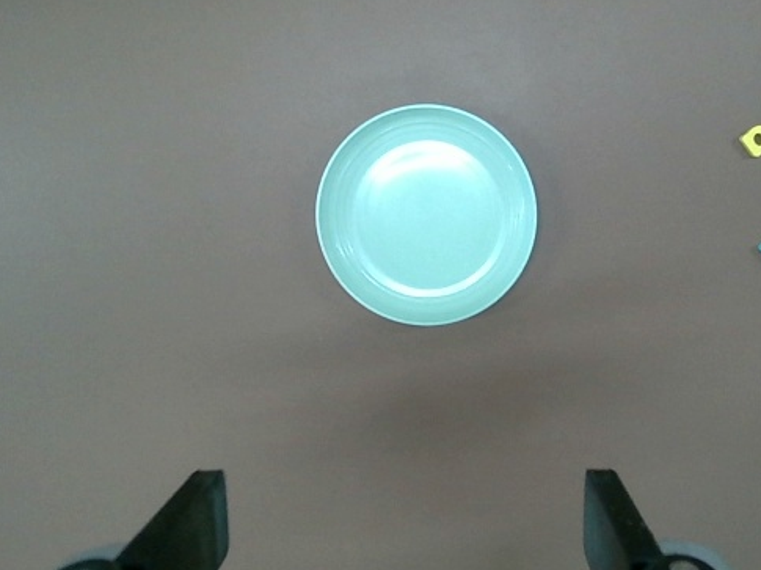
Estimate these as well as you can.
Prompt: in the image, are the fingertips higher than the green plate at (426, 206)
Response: no

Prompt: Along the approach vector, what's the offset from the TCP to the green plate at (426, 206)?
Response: approx. 40.1cm

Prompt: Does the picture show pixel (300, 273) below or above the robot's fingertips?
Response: above

